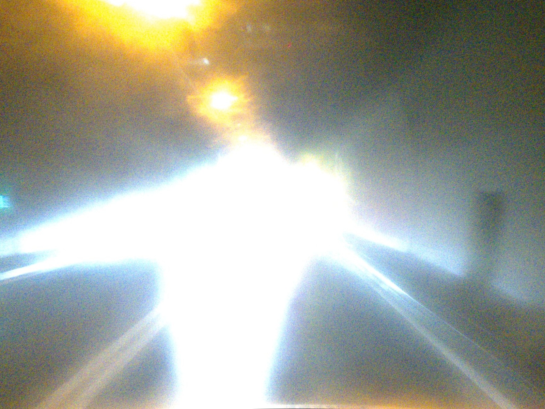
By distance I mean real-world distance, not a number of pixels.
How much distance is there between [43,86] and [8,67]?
75.5 inches

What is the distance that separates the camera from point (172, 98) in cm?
1948

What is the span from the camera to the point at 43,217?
15.9 m

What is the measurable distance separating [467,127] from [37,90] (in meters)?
11.0

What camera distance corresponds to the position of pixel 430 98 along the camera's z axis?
12203 millimetres

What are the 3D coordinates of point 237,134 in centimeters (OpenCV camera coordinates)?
(-186, -360, 2987)

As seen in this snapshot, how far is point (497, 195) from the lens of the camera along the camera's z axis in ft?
31.5

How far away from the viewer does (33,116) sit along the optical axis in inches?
592

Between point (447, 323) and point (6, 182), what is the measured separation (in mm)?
11604

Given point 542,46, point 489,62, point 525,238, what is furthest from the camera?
point 489,62

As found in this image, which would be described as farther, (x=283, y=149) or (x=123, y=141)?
(x=283, y=149)

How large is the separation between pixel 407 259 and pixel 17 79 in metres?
10.3

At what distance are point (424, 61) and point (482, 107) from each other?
2.74 metres

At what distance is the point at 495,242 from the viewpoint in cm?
980

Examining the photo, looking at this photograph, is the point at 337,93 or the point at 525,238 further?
the point at 337,93

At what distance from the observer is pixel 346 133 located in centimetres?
7320

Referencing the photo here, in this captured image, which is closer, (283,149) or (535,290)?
(535,290)

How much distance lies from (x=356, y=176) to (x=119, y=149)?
176ft

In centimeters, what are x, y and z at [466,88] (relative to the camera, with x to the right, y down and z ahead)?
(349, -198, 974)

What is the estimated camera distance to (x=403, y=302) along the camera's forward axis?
334 inches

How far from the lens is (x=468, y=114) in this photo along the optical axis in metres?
10.1

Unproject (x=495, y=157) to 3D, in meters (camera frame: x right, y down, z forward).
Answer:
(3.80, -0.76, 9.24)

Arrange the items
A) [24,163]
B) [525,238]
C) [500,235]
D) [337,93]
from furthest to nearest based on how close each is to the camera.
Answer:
[337,93]
[24,163]
[500,235]
[525,238]
